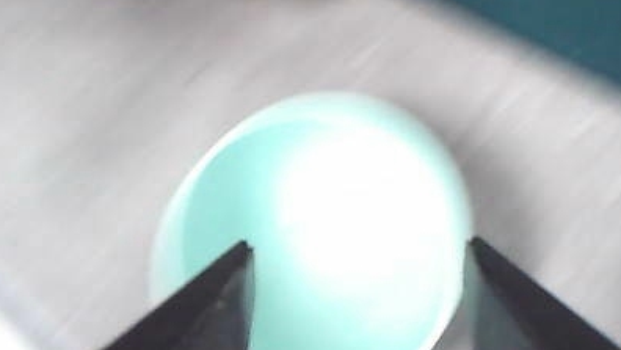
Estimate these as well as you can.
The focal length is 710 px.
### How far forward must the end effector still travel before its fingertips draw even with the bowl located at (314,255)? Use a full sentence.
The remaining forward travel before the fingers are even with the bowl located at (314,255) is 17.0 centimeters.

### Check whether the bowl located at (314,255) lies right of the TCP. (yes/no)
No

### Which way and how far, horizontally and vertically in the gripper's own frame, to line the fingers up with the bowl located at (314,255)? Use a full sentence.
To center the bowl located at (314,255) on the tool axis, the gripper moves 2.0 centimeters left and 11.3 centimeters down.

